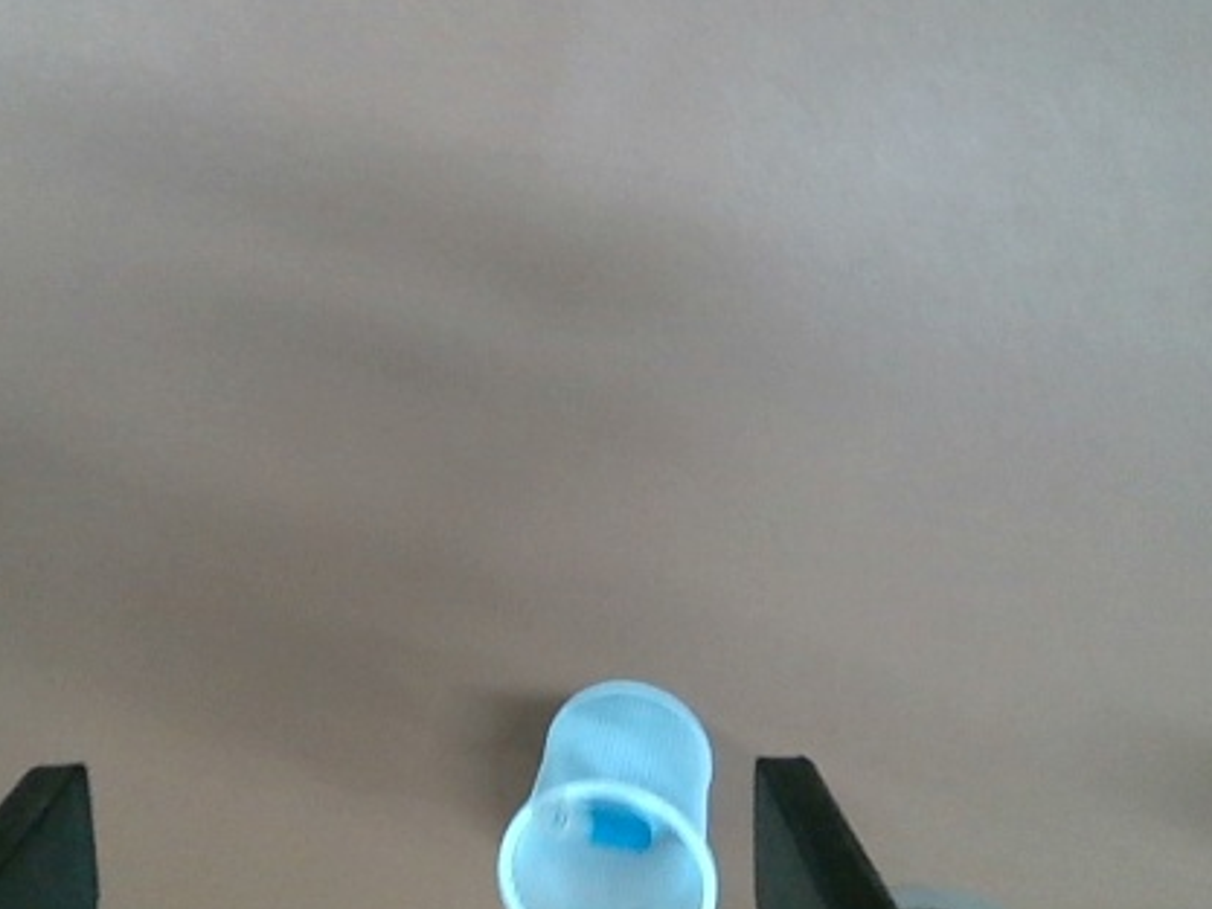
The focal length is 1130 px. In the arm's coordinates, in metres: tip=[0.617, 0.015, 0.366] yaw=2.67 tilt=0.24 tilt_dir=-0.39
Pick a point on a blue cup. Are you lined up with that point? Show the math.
Blue cup: pixel (611, 872)
Going straight down, the gripper lands at: (656, 391)
Offset right in the picture ≈ -0.017 m
Offset up in the picture ≈ -0.225 m
Picture right, in the arm's axes = (cos(yaw), sin(yaw)) = (cos(2.67), sin(2.67)) = (-0.891, 0.454)
Picture up, in the arm's axes = (-sin(yaw), cos(yaw)) = (-0.454, -0.891)
Move = offset right × picture right + offset up × picture up = -0.017 × (-0.891, 0.454) + (-0.225) × (-0.454, -0.891) = (0.117, 0.193) m
Target = tip + move = (0.617, 0.015) + (0.117, 0.193) = (0.734, 0.208) m
Length of the move = √(0.117² + 0.193²) = 0.226 m
Lined up (within 0.02 m)? 0.226 ≥ 0.02, so no
